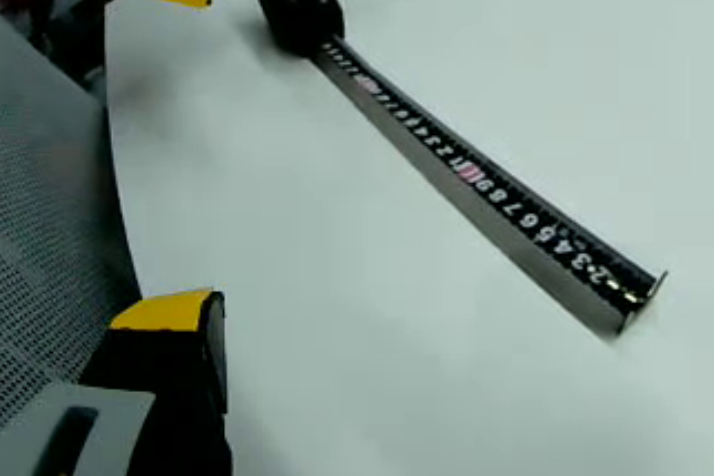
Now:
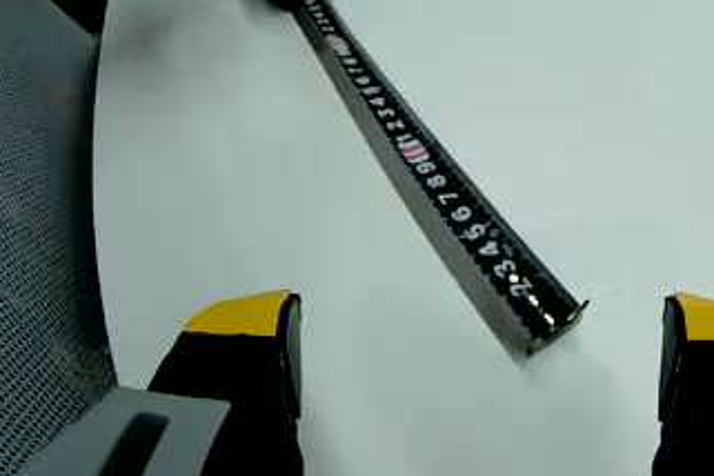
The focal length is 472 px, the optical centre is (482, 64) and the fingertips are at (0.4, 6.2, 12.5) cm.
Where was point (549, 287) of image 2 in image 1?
[625, 269]
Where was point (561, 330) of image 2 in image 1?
[642, 305]
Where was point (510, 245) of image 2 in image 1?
[581, 240]
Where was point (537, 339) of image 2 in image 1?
[627, 317]
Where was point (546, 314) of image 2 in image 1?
[627, 294]
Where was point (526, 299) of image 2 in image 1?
[606, 284]
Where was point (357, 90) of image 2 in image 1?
[398, 122]
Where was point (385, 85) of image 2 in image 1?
[425, 116]
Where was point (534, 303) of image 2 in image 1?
[615, 286]
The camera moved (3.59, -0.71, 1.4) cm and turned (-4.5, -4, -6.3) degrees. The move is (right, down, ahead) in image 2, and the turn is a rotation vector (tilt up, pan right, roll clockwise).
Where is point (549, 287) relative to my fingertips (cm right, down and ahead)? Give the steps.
Match in image 1: (625, 269)
Lens distortion: too large to triangulate
Estimated depth ≈ 16.1 cm
Right of the camera ≈ 2.5 cm
Down from the camera ≈ 8.3 cm
Offset = (right, down, depth) − fingertips = (2.5, 8.3, 16.1) − (0.4, 6.2, 12.5) = (2.1, 2.1, 3.6) cm
Between the fingers? no
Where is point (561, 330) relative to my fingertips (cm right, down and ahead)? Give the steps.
Match in image 1: (642, 305)
Lens distortion: too large to triangulate
Estimated depth ≈ 15.0 cm
Right of the camera ≈ 2.9 cm
Down from the camera ≈ 9.6 cm
Offset = (right, down, depth) − fingertips = (2.9, 9.6, 15.0) − (0.4, 6.2, 12.5) = (2.5, 3.4, 2.5) cm
Between the fingers? no
